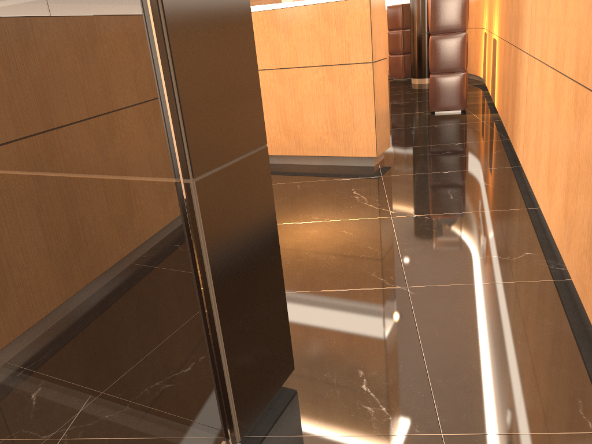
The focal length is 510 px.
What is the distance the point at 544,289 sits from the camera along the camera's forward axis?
8.00 ft

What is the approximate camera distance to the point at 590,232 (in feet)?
6.54

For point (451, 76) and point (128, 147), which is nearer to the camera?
point (128, 147)

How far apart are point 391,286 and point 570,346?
0.86 metres

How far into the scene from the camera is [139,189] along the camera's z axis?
45.6 inches

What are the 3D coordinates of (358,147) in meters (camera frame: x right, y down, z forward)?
(0.57, -0.69, 4.72)

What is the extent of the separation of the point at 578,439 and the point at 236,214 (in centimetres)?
127

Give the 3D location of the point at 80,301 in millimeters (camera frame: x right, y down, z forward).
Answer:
(-411, 152, 977)

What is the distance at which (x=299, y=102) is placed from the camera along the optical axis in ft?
15.8

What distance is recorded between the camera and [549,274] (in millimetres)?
2570

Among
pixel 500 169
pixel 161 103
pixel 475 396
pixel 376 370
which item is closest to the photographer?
pixel 161 103

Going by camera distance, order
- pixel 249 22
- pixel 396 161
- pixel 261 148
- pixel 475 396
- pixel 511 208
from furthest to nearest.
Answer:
pixel 396 161 > pixel 511 208 > pixel 475 396 > pixel 261 148 > pixel 249 22

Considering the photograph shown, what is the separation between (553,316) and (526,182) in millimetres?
1933

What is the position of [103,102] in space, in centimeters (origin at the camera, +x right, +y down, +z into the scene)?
(-39, -24, 104)

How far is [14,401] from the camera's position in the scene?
0.83 meters

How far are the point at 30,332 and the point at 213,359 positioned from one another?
728 millimetres

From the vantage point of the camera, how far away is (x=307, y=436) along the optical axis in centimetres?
172

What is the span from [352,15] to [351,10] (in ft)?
0.14

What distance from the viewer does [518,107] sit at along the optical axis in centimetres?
417

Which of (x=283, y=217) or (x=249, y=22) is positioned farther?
(x=283, y=217)

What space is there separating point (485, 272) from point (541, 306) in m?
0.39

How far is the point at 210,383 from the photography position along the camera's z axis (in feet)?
4.96

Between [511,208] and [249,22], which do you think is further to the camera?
[511,208]
